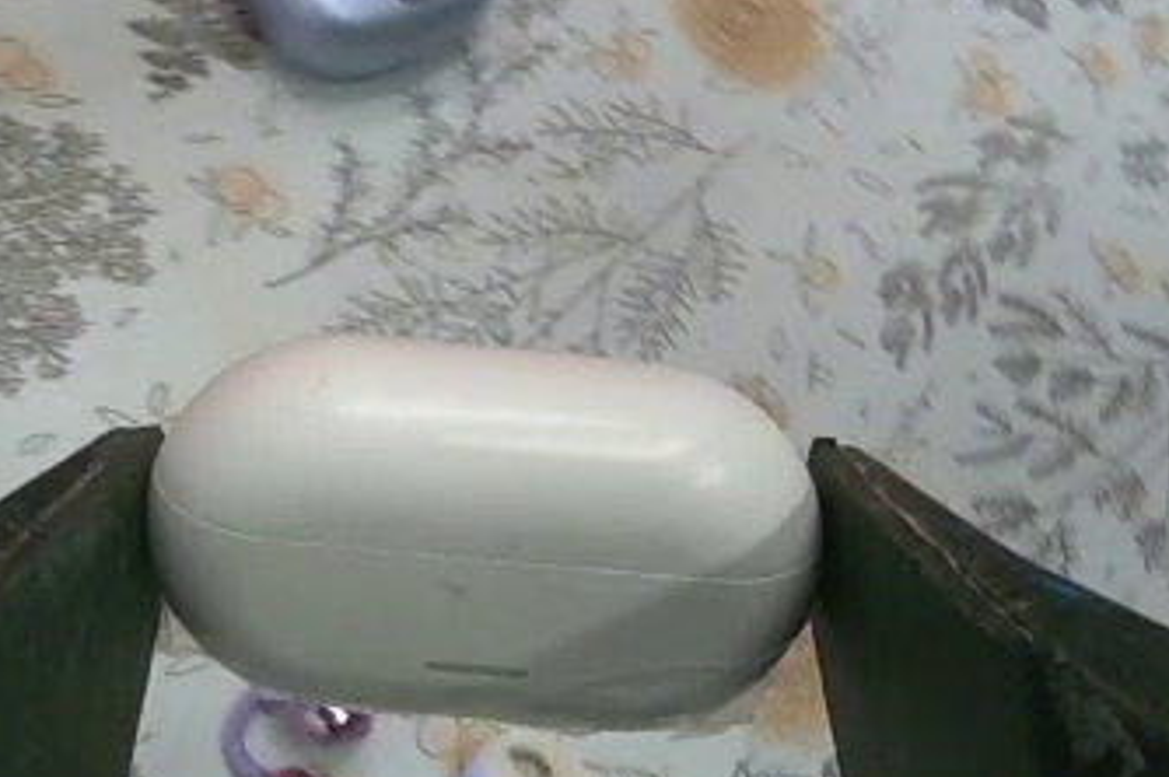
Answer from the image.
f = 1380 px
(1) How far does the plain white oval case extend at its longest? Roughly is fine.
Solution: About 6 centimeters
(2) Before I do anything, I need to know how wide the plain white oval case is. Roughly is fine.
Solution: About 4 centimeters
